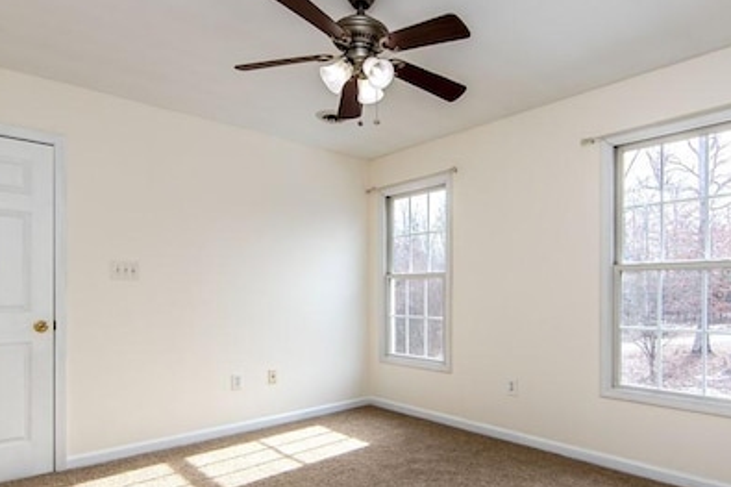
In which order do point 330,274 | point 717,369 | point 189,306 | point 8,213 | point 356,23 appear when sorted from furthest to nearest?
1. point 330,274
2. point 189,306
3. point 8,213
4. point 717,369
5. point 356,23

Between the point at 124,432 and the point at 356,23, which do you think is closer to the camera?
the point at 356,23

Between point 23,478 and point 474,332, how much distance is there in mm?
3132

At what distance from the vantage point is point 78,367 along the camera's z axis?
11.3ft

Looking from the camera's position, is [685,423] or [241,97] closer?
[685,423]

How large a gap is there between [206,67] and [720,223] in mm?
3136

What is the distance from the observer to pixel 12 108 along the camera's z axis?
338cm

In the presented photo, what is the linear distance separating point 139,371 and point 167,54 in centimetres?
210

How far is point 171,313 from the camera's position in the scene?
383cm

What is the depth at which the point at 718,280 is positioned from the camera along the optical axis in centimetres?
263

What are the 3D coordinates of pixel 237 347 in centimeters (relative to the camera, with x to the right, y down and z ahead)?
(-100, 85, 412)

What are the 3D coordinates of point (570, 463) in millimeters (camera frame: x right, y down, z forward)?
(1360, 1456, 3060)

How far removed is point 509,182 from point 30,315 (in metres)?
3.31

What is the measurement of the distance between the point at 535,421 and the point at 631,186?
1.77 metres

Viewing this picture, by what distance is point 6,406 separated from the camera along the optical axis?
3.21 metres

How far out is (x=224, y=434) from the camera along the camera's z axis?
396 centimetres

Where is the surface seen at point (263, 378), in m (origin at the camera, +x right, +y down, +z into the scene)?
(-0.83, 1.14, 4.23)

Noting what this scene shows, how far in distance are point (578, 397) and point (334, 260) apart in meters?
2.51

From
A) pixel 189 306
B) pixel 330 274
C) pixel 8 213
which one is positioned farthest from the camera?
pixel 330 274

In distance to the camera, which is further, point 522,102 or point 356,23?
point 522,102

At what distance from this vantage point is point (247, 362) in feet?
13.6

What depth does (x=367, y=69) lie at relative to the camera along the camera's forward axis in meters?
2.21

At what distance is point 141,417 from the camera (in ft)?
11.9
